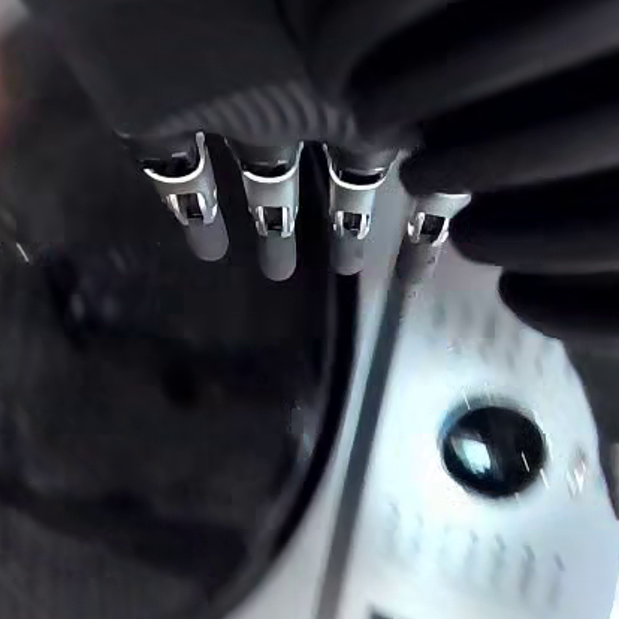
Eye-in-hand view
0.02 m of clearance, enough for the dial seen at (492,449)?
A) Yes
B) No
B) No
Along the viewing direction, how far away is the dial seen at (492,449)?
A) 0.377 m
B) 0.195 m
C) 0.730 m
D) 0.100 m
B) 0.195 m
